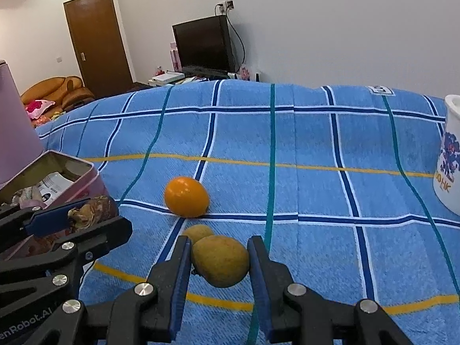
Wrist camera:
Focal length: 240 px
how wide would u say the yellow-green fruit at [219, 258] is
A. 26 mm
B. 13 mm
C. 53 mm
A. 26 mm
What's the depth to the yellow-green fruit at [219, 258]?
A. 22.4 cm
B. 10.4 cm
B. 10.4 cm
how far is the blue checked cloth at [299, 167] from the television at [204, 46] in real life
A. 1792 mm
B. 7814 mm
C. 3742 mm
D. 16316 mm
A. 1792 mm
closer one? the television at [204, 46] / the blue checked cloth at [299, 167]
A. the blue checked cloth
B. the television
A. the blue checked cloth
